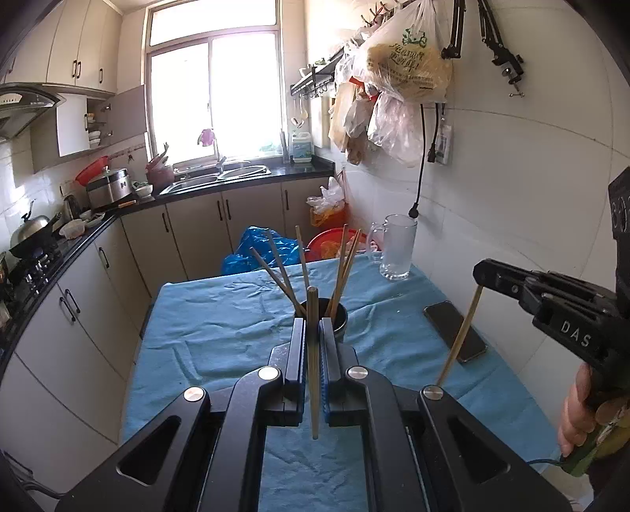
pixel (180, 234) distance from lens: 1.378 m
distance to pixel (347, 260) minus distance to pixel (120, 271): -0.762 m
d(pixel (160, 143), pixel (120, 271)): 1.130 m
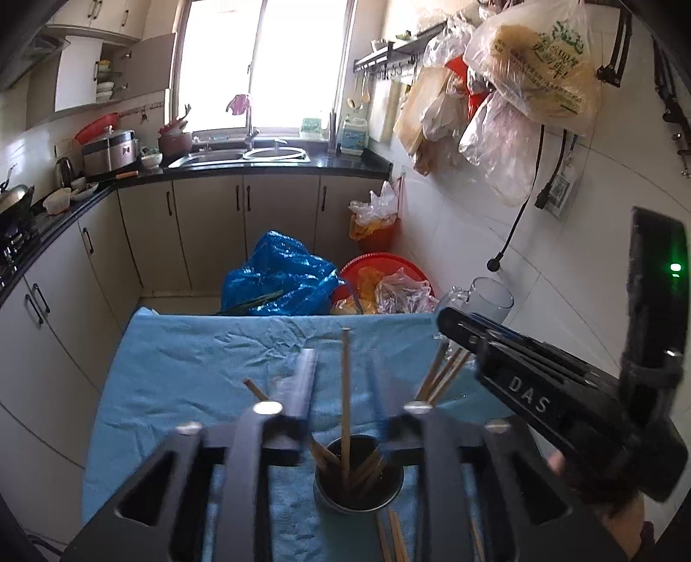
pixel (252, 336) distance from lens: 0.430 m
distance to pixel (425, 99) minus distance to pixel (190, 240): -0.514 m
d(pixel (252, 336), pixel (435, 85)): 0.895 m
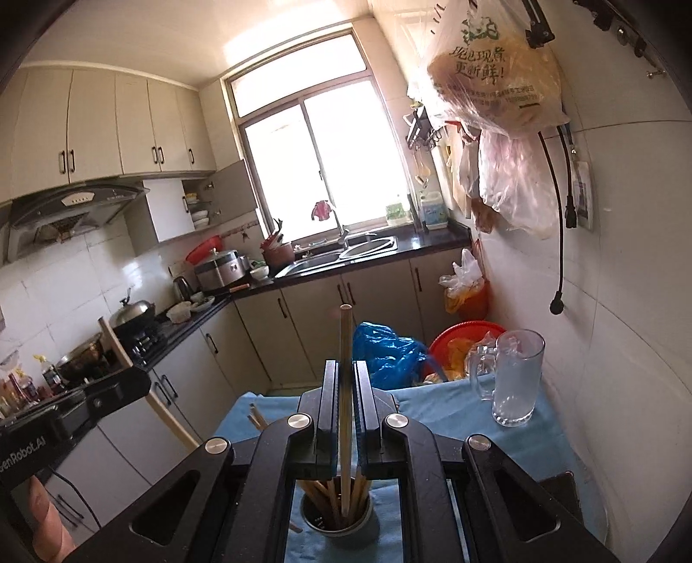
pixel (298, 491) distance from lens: 0.350 m
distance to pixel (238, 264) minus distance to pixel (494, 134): 1.255 m
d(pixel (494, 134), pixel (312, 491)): 0.666 m
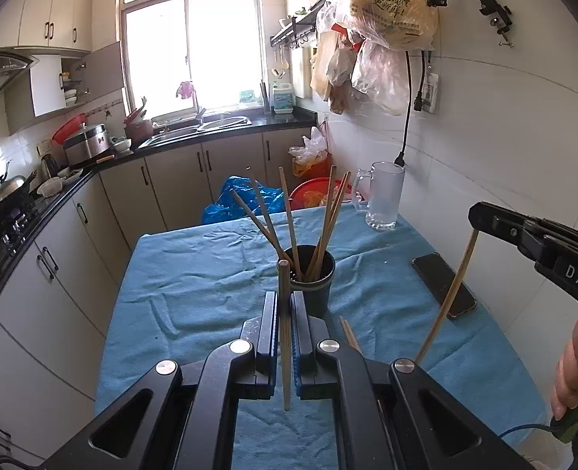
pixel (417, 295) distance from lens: 0.396 m
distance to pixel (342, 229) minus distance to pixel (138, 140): -0.829 m
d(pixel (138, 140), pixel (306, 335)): 1.856 m
